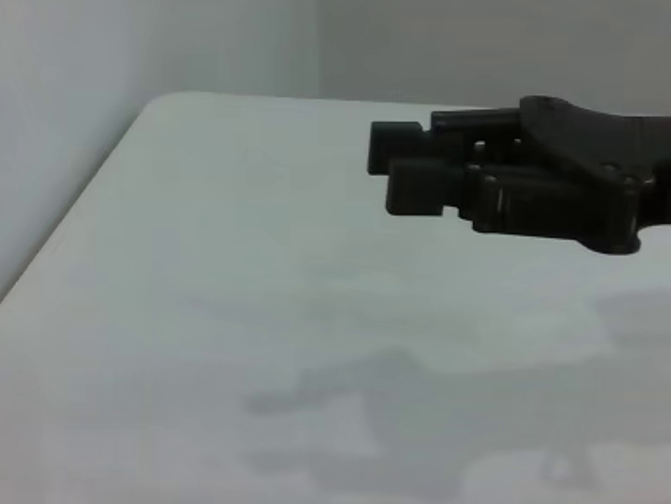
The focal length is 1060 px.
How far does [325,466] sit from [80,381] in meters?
0.118

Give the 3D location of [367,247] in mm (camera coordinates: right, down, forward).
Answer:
(16, -2, 541)

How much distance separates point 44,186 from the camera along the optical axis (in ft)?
1.848

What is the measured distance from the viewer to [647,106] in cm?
108.1

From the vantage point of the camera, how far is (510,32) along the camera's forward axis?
1061 mm

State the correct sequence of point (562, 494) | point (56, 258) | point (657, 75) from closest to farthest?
point (562, 494) → point (56, 258) → point (657, 75)

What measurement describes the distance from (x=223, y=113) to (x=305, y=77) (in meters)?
0.428

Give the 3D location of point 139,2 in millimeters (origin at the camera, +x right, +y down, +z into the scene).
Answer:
(-122, -155, 652)

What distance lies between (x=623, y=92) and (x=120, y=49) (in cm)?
60.7

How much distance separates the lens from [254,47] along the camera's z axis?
891 mm

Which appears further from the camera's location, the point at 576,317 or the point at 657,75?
the point at 657,75

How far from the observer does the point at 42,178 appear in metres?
0.560

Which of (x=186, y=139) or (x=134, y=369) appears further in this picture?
(x=186, y=139)

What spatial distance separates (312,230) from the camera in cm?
55.4

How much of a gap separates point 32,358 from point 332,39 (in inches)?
27.41

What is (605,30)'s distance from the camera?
41.04 inches

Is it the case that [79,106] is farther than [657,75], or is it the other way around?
[657,75]

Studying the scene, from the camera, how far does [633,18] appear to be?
1031 mm

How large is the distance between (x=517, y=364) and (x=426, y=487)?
0.275 feet

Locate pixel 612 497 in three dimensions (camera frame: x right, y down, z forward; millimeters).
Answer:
(104, 93, 410)

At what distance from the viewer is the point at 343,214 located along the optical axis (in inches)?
22.23

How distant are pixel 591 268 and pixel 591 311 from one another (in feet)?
0.111

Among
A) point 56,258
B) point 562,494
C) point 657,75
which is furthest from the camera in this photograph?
point 657,75
